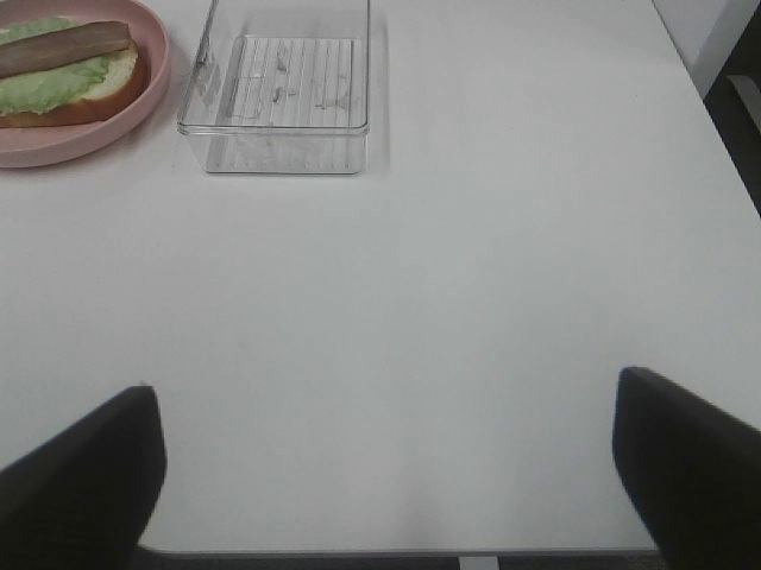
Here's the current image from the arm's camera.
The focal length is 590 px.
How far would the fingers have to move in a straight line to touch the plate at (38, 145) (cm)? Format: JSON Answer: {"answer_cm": 40.5}
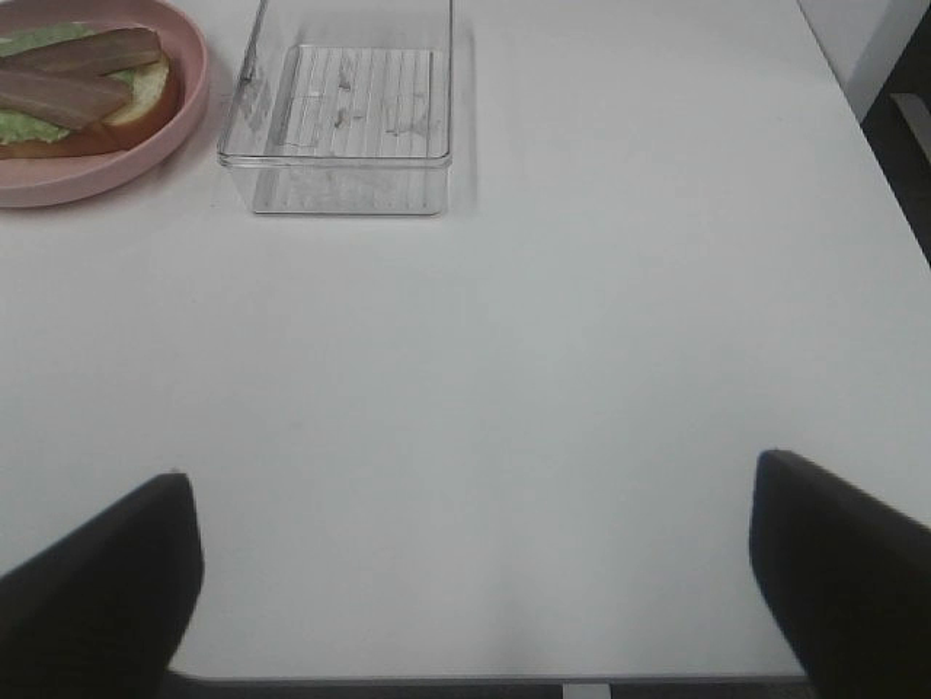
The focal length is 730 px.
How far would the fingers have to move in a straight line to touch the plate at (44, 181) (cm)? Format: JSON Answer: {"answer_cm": 40.4}
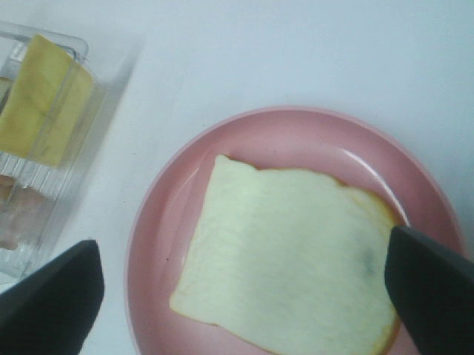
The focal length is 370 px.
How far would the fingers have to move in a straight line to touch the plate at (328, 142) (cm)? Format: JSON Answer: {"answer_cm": 15.9}
